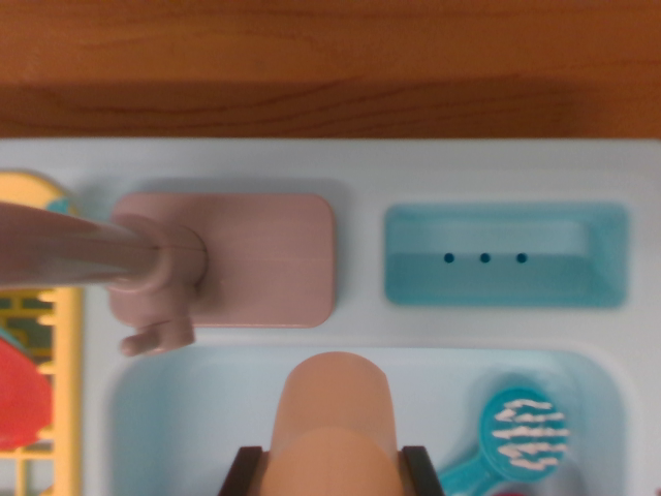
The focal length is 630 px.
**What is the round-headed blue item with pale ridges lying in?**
The pale blue basin

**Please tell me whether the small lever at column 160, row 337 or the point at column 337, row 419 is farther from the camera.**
small lever

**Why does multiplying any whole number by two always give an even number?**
Because the result can always be split into two equal whole-number halves.

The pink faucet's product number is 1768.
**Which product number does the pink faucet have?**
1768

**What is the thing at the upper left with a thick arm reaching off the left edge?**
It is a dusty pink toy faucet on a rectangular base.

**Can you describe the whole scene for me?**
A toy sink sits on a brown wood-grain surface, seen from above. It has a pink faucet, a small teal recess with three holes and a pale blue basin holding a blue item with pale ridges. A yellow rack with something red in it is at the left, and an orange-tan object between dark gripper fingers is at the bottom.

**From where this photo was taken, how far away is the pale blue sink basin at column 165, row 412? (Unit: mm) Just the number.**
299

